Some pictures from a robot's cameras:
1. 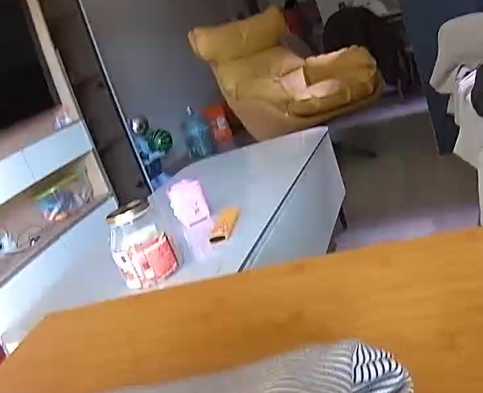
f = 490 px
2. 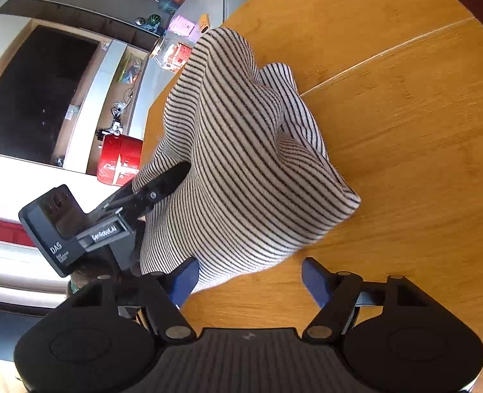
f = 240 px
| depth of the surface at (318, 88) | 0.18 m |
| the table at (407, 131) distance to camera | 0.12 m |
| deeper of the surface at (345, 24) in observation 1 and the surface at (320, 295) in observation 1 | the surface at (345, 24) in observation 1 |
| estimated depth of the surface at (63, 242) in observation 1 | 2.62 m |
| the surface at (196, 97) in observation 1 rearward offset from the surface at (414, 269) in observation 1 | 4.32 m |
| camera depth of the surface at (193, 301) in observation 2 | 0.26 m |
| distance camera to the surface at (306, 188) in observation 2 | 0.13 m |
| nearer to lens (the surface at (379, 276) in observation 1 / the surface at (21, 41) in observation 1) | the surface at (379, 276) in observation 1 |
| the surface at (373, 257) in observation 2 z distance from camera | 0.13 m |
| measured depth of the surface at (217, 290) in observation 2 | 0.23 m |
